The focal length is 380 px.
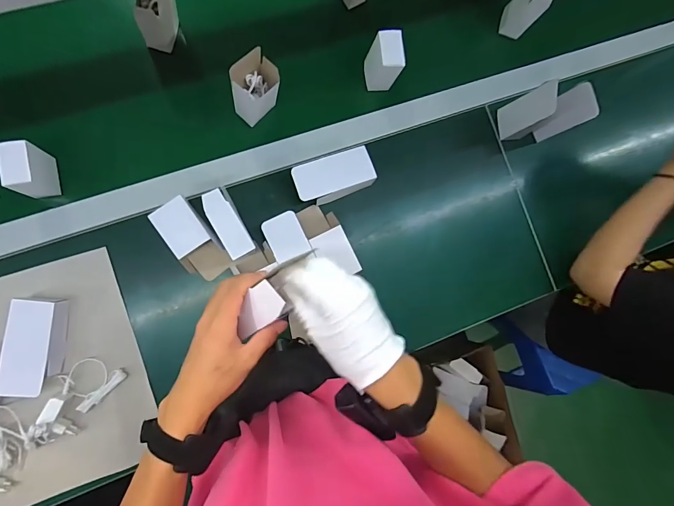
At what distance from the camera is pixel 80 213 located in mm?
600

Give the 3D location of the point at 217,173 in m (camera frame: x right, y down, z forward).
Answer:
(-0.223, -0.146, 0.682)

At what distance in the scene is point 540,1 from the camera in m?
0.773

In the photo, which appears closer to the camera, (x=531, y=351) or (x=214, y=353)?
(x=214, y=353)

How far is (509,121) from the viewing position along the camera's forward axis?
77.7 cm

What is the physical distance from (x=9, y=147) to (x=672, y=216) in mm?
1283

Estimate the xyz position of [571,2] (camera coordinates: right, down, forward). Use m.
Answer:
(0.611, -0.659, 1.059)

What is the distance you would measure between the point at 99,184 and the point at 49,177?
222mm

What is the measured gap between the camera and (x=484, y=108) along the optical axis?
31.82 inches

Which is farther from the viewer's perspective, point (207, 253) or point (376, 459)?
point (207, 253)

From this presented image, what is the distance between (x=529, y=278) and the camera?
0.810 metres

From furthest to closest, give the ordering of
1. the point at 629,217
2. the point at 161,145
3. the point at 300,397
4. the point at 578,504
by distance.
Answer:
the point at 161,145 > the point at 629,217 > the point at 300,397 > the point at 578,504

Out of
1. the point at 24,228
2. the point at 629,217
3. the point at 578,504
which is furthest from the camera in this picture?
the point at 629,217

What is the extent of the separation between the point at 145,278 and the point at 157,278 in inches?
0.74

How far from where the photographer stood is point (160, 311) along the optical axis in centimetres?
62.9

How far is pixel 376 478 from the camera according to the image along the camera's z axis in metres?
0.324

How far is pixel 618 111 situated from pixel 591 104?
484 mm

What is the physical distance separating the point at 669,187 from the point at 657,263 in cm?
33.0

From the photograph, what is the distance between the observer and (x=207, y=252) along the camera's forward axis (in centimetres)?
64.1

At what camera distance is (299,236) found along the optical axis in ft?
2.100

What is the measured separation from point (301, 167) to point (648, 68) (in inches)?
37.36

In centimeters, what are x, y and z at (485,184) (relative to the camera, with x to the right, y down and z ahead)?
(31.1, -14.5, 83.6)

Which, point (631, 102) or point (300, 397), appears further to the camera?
point (631, 102)
